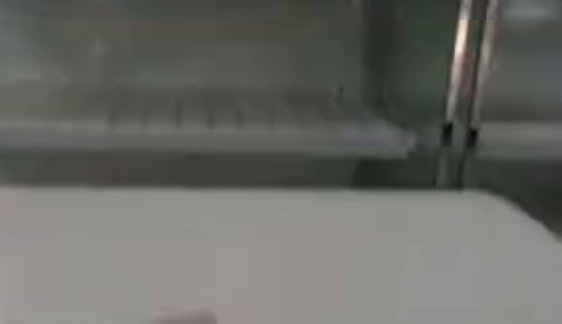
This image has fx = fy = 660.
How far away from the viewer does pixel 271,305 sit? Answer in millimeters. 407
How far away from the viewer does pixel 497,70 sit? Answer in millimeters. 1596
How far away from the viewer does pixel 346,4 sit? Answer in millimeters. 1506
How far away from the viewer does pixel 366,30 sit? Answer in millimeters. 1519
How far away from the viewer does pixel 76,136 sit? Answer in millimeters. 1115
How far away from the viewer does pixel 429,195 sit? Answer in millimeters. 651
